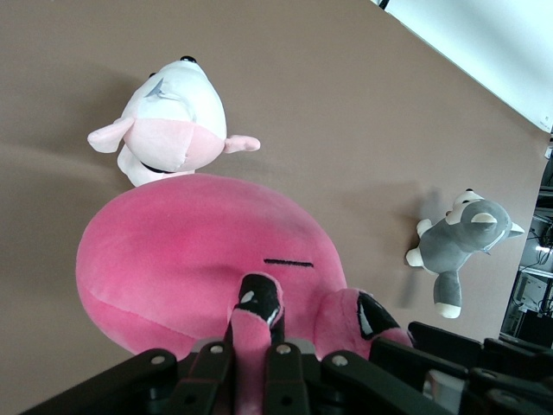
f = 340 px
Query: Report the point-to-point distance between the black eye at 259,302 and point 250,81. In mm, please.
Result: 435 mm.
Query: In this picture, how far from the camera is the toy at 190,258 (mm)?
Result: 181 mm.
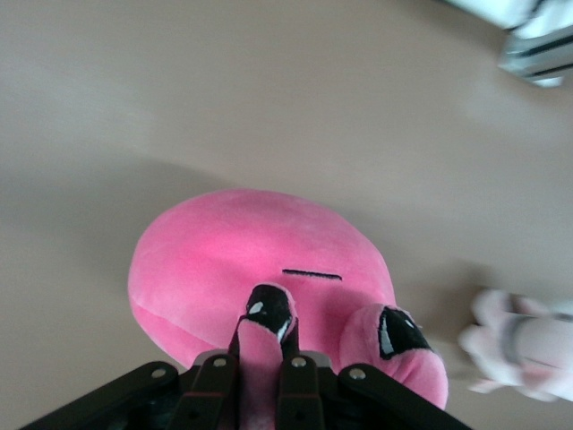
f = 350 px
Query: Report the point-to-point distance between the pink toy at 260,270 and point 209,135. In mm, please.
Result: 232 mm.
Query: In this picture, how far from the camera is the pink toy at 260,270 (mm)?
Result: 187 mm.
